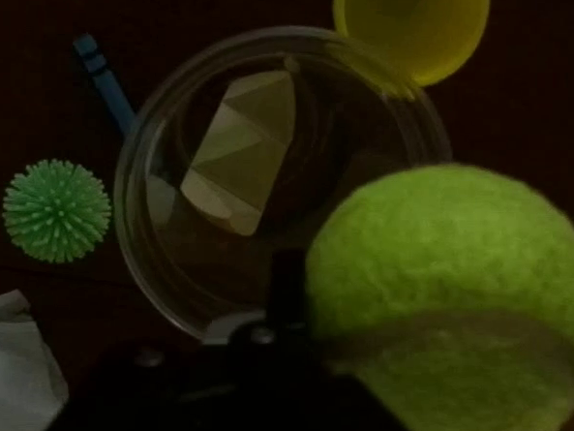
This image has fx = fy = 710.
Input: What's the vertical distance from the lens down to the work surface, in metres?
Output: The camera is at 0.293 meters.
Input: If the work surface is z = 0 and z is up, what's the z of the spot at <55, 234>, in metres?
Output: Its height is 0.026 meters.
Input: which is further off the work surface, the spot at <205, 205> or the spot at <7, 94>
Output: The spot at <205, 205> is higher.
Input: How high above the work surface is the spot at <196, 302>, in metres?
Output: It's 0.103 meters up.
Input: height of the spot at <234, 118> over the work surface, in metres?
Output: It's 0.023 meters up.
